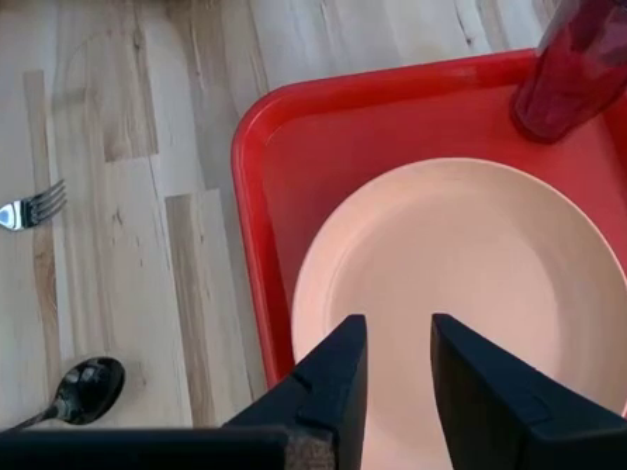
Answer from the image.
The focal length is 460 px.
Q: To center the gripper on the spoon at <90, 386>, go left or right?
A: Left.
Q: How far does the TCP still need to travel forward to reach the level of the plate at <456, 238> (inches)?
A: ~10.1 in.
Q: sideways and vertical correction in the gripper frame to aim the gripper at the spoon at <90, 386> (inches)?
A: Left 7.7 in, down 5.4 in.
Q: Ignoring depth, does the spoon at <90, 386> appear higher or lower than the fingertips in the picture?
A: Lower.
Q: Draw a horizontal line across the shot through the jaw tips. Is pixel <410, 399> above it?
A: No.
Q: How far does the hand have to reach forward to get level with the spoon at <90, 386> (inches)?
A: ~6.4 in.
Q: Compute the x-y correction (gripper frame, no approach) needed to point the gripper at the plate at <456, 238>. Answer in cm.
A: Right 6.7 cm, down 6.3 cm.
